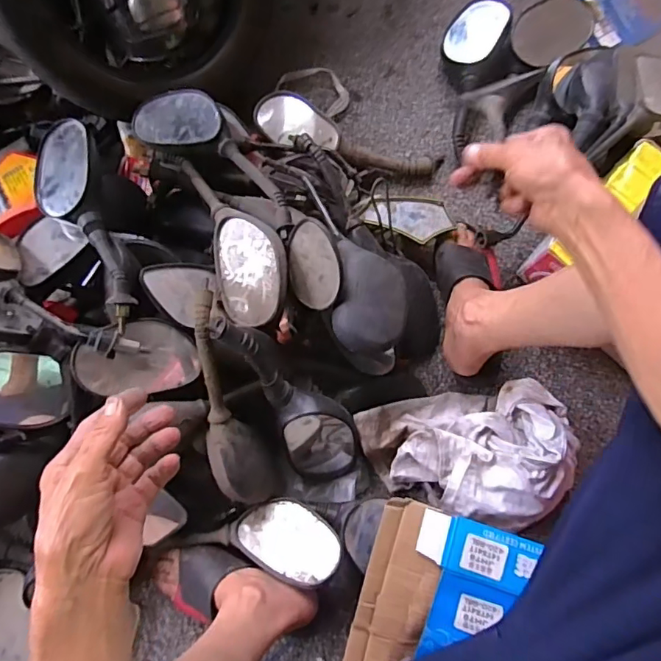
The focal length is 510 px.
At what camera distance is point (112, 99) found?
0.69m

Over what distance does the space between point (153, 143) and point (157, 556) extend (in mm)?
556

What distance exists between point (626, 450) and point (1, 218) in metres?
0.78

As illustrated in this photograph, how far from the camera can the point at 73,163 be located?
0.62 meters

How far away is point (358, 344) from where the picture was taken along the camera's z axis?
0.59 metres

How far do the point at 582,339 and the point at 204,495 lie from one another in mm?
482

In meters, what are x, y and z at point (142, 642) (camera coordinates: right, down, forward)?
(-0.249, 0.413, 0.691)

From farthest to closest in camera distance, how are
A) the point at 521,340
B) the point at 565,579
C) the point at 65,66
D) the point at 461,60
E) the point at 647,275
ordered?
1. the point at 461,60
2. the point at 65,66
3. the point at 521,340
4. the point at 565,579
5. the point at 647,275

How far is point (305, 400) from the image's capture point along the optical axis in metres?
0.62

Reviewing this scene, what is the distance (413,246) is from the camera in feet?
2.49

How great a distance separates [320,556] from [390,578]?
0.16 metres

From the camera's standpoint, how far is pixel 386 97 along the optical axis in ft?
2.65

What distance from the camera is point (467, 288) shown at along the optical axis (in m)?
0.64

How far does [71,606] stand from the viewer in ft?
0.97

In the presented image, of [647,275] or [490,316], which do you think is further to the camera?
[490,316]

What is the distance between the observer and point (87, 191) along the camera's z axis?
611 mm

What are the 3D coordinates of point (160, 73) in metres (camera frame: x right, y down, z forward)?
(-0.270, -0.410, 0.797)

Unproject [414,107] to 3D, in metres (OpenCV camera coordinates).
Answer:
(0.134, -0.358, 0.807)

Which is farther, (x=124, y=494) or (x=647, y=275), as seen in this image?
(x=124, y=494)

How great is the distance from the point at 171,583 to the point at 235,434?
0.22m

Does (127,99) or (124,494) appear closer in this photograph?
(124,494)

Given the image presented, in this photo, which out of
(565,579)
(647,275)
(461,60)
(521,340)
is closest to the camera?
(647,275)

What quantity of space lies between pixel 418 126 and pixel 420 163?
0.08 metres
